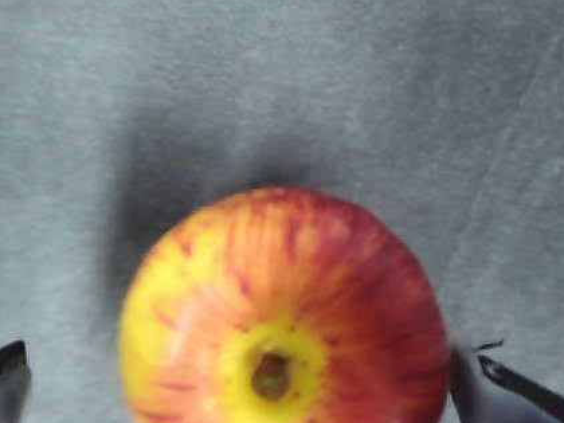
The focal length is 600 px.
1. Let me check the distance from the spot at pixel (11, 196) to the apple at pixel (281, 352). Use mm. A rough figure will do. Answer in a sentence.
A string stretched from the spot at pixel (11, 196) to the apple at pixel (281, 352) would measure 105 millimeters.
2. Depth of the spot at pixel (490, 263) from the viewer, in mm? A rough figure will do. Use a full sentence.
The distance between the camera and the spot at pixel (490, 263) comes out to 183 millimeters.
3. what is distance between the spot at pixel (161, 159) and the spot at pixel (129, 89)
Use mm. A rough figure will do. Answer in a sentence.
Measured in 3D, the distance from the spot at pixel (161, 159) to the spot at pixel (129, 89) is 23 millimeters.
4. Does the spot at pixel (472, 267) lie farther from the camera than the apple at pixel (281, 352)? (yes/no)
Yes.
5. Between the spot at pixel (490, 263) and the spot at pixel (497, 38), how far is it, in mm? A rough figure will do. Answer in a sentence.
The estimated distance from the spot at pixel (490, 263) to the spot at pixel (497, 38) is 67 millimeters.
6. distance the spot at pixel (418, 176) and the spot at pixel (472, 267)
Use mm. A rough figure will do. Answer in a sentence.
The straight-line distance between the spot at pixel (418, 176) and the spot at pixel (472, 267) is 31 millimeters.
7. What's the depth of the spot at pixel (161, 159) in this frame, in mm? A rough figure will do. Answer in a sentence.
Looking through the camera, the spot at pixel (161, 159) is about 179 millimeters away.
